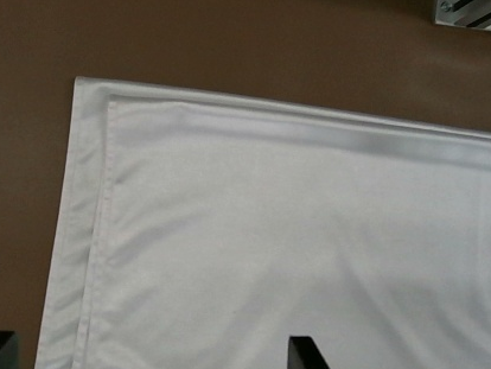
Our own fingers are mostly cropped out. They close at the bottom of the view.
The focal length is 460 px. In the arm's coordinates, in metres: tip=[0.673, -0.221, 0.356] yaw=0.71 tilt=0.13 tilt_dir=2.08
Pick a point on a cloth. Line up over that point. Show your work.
Cloth: at (230, 224)
Spot straight below the gripper: (166, 251)
Error right in the picture: about 0.074 m
Error up in the picture: about 0.029 m
Picture right, in the arm's axes = (cos(yaw), sin(yaw)) = (cos(0.71), sin(0.71)) = (0.758, 0.652)
Picture up, in the arm's axes = (-sin(yaw), cos(yaw)) = (-0.652, 0.758)
Move = error right * picture right + error up * picture up = 0.074 * (0.758, 0.652) + 0.029 * (-0.652, 0.758) = (0.037, 0.070) m
Target = tip + move = (0.673, -0.221) + (0.037, 0.070) = (0.710, -0.151) m
Length of the move = sqrt(0.037^2 + 0.070^2) = 0.079 m
Lined up already (within 0.02 m)? 0.079 >= 0.02, so no
